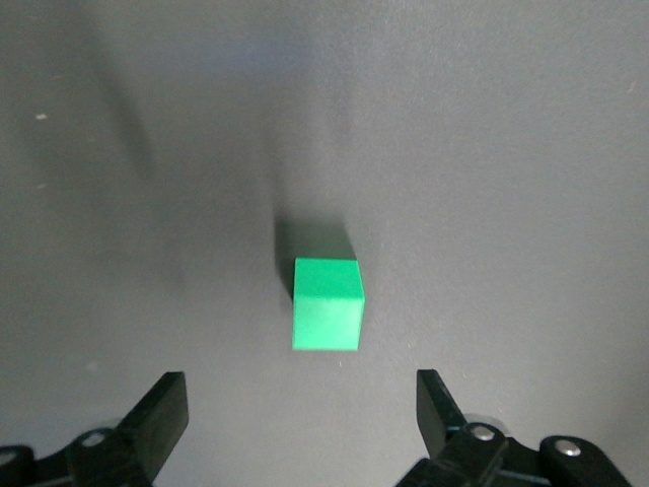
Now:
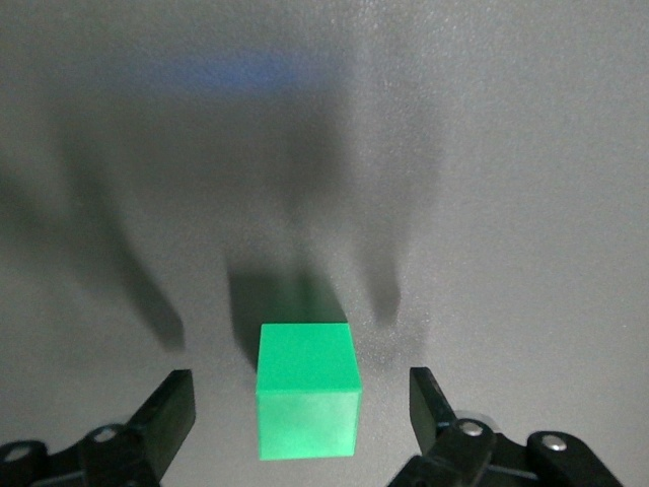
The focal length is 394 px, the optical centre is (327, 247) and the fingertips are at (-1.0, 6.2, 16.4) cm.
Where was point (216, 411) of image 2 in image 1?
[258, 324]
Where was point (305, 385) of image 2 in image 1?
[326, 294]
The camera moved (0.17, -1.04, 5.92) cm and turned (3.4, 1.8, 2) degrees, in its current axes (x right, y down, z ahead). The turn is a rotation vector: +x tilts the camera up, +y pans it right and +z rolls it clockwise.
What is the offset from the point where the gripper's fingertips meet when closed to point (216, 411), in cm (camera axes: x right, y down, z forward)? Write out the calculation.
In image 1: (258, 324)
Lens distortion: small
With the camera's turn undone = (258, 324) rotated by (-3.4, -1.8, -2) degrees = (247, 352)
Shift in y = 352 - 411 = -59 px
Pixels from centre = 352 - 247 = 105 px
Depth = (focal length * move down - pixels from centre * move ahead) / shift = (394 * (-1.04) - 105 * 5.92) / (-59) = (-409.76 - 621.6) / (-59) = -1031.36 / (-59) = 17.5 cm
Right of the camera = (x - centre x) * depth / focal length = (216 - 327) * 17.5 / 394 = -4.9 cm
Down from the camera = (y - centre y) * depth / focal length = (411 - 247) * 17.5 / 394 = 7.3 cm
From the fingertips = (right, down, depth) - fingertips = (-4.9, 7.3, 17.5) - (-1.0, 6.2, 16.4) = (-3.9, 1.1, 1.1) cm
Between the fingers? maybe
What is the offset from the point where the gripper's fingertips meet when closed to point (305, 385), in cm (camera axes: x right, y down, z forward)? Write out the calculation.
In image 1: (326, 294)
Lens distortion: small
With the camera's turn undone = (326, 294) rotated by (-3.4, -1.8, -2) degrees = (316, 318)
Shift in y = 318 - 385 = -67 px
Pixels from centre = 318 - 247 = 71 px
Depth = (focal length * move down - pixels from centre * move ahead) / shift = (394 * (-1.04) - 71 * 5.92) / (-67) = (-409.76 - 420.32) / (-67) = -830.08 / (-67) = 12.4 cm
Right of the camera = (x - centre x) * depth / focal length = (305 - 327) * 12.4 / 394 = -0.7 cm
Down from the camera = (y - centre y) * depth / focal length = (385 - 247) * 12.4 / 394 = 4.3 cm
From the fingertips = (right, down, depth) - fingertips = (-0.7, 4.3, 12.4) - (-1.0, 6.2, 16.4) = (0.3, -1.9, -4.0) cm
Between the fingers? no
